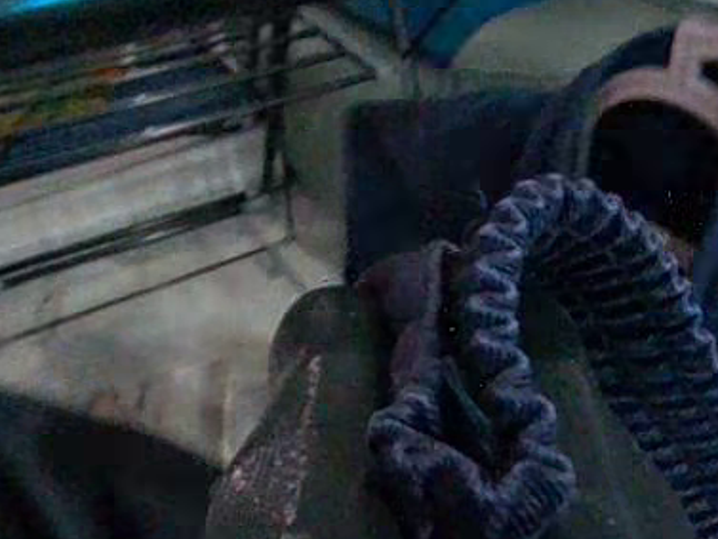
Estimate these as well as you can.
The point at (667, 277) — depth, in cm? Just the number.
9.4

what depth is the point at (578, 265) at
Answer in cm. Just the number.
9.3

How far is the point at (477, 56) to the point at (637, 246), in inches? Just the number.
28.7

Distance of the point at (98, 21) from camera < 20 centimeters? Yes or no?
Yes

